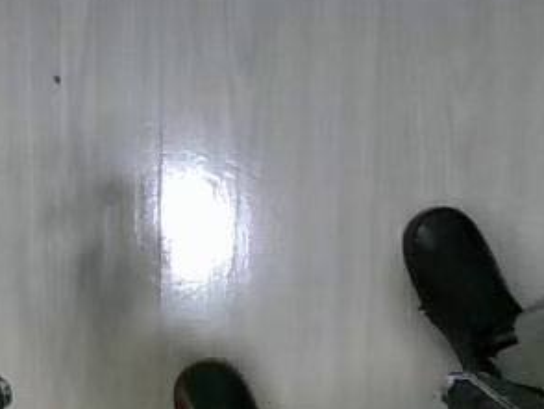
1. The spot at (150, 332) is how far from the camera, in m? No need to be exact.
0.63 m
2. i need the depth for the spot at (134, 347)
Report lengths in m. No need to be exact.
0.62 m
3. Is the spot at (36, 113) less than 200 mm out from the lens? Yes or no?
no
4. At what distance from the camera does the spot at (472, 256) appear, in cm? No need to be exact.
61 cm
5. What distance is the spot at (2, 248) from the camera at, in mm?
607 mm
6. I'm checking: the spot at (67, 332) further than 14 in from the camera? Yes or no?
yes
